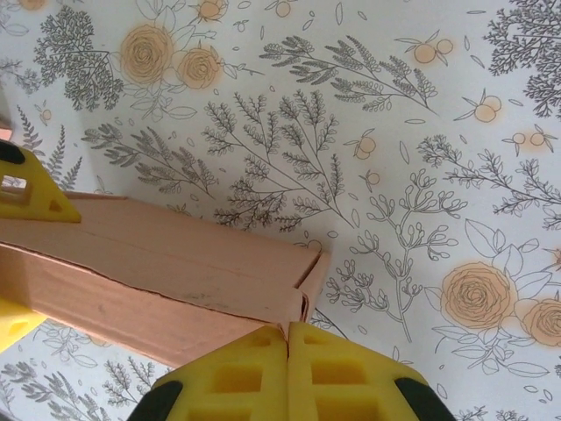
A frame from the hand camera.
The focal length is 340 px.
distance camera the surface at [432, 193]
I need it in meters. 0.198m
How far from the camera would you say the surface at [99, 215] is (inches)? 6.7in
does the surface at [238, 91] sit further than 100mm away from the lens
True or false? true
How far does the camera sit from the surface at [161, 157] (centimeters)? 23.4cm
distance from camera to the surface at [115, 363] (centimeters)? 25.2cm
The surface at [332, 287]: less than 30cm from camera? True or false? true
